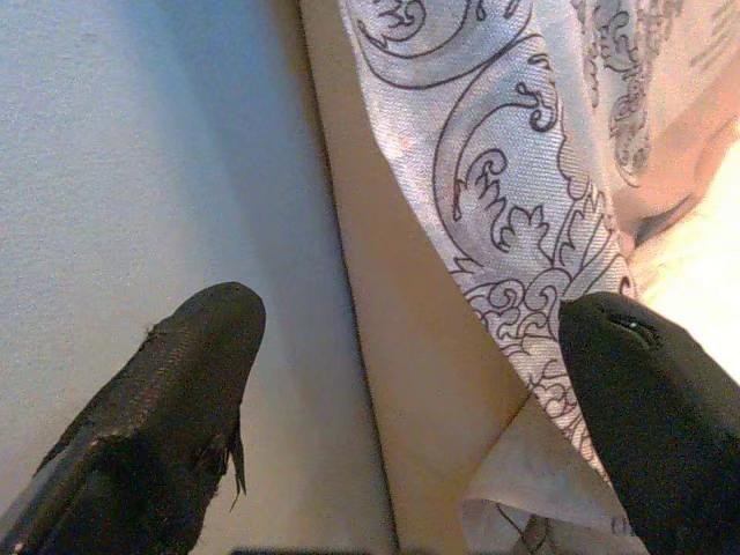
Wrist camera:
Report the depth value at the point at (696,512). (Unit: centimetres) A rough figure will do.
Roughly 6 centimetres.

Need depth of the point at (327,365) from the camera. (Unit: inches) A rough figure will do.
About 16 inches.

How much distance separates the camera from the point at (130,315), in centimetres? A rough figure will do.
It's about 26 centimetres away.

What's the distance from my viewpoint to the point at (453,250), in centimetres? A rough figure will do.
Maybe 22 centimetres.

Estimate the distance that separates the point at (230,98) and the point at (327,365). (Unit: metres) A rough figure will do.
Close to 0.23 metres.

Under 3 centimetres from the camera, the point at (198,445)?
no

